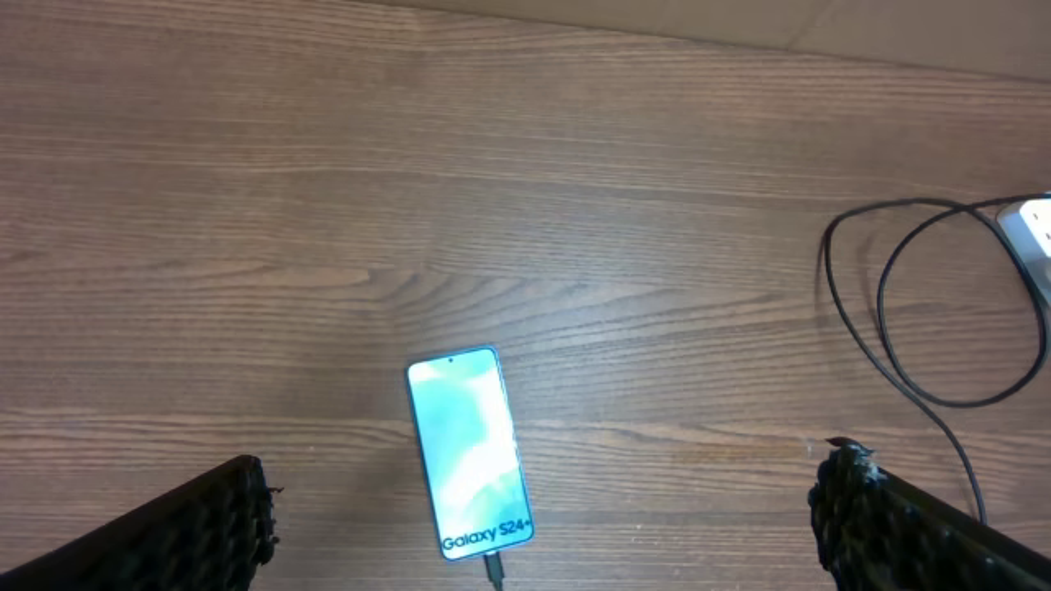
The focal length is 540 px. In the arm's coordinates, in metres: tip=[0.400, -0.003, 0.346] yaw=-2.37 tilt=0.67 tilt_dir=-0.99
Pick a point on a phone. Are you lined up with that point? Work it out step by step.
Phone: pixel (457, 394)
Where the gripper would land if it went straight down: (458, 419)
Offset right in the image: about -0.002 m
Offset up in the image: about 0.020 m
Image right, in the arm's axes = (cos(yaw), sin(yaw)) = (cos(-2.37), sin(-2.37)) = (-0.717, -0.697)
Image up, in the arm's axes = (-sin(yaw), cos(yaw)) = (0.697, -0.717)
Move = offset right * image right + offset up * image up = -0.002 * (-0.717, -0.697) + 0.020 * (0.697, -0.717) = (0.015, -0.013) m
Goal = tip + move = (0.400, -0.003) + (0.015, -0.013) = (0.415, -0.016) m
Distance to move = sqrt(0.015^2 + (-0.013)^2) = 0.01985 m
Lined up (within 0.02 m)? 0.01985 < 0.02, so yes
